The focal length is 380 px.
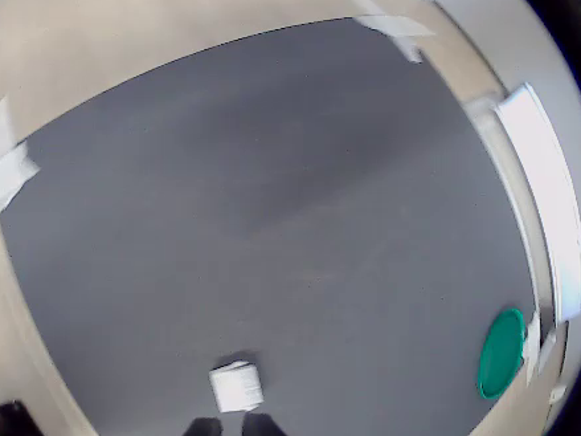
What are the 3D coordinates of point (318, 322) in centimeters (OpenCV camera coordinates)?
(1.7, 6.1, 21.4)

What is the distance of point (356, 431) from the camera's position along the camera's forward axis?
8.02 inches

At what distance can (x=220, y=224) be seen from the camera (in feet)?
0.69

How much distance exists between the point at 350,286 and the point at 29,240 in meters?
0.20

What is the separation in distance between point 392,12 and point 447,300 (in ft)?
0.96

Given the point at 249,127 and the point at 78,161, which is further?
the point at 249,127

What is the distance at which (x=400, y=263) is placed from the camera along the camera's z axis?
0.24 metres

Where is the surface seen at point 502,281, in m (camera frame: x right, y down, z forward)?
(0.198, 0.054, 0.266)

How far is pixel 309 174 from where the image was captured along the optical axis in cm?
23.4

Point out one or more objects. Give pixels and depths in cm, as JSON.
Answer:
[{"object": "lid", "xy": [502, 354], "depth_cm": 25.0}, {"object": "terminal", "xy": [240, 388], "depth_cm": 18.6}]

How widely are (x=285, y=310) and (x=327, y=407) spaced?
0.07 m

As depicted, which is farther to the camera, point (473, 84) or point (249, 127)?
point (473, 84)

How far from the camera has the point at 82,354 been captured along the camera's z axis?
173 mm

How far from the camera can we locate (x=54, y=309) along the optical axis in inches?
6.84

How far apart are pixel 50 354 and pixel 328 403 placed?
174mm

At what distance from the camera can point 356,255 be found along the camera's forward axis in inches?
9.05

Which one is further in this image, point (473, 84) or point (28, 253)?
point (473, 84)

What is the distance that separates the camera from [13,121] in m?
0.19
